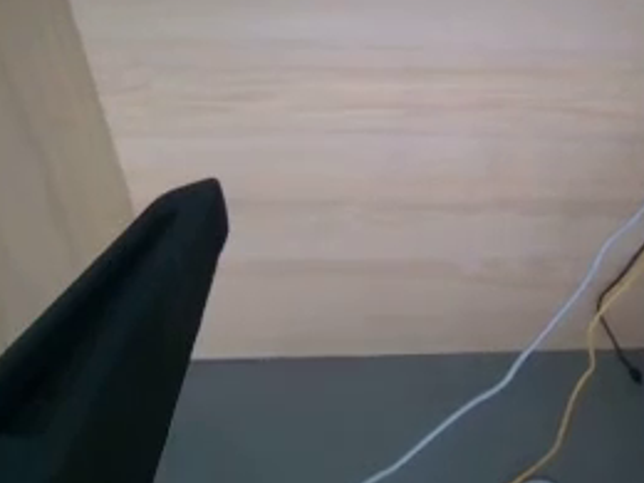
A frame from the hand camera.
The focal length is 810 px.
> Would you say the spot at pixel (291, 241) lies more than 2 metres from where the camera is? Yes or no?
No.
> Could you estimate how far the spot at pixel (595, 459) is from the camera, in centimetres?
About 108.2 centimetres.
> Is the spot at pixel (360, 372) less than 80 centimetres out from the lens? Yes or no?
No.
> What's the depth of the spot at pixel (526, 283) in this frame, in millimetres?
About 1101 millimetres.
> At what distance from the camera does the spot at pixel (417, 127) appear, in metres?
About 0.926 metres.
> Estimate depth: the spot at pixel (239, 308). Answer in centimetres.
About 115.9 centimetres.
